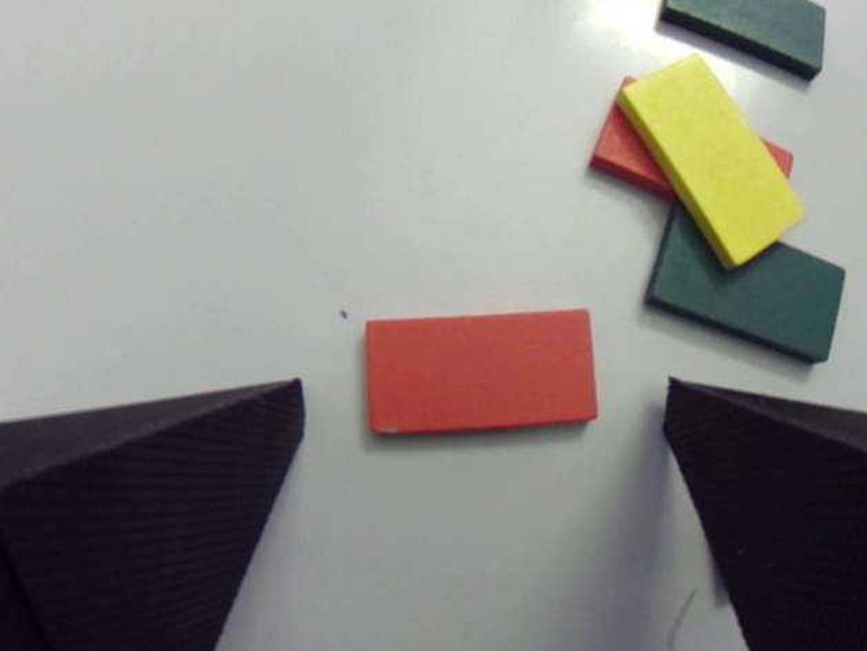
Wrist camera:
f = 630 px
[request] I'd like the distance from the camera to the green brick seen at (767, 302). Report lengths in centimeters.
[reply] about 11.7 cm
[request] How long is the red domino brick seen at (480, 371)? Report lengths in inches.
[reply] about 1.6 in
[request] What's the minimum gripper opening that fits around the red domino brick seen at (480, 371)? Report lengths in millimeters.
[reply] about 21 mm
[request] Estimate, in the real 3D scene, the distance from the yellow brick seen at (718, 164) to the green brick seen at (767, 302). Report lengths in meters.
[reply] about 0.030 m
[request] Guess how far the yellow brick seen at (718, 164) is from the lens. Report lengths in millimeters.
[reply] about 117 mm
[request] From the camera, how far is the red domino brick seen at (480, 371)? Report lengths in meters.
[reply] about 0.112 m
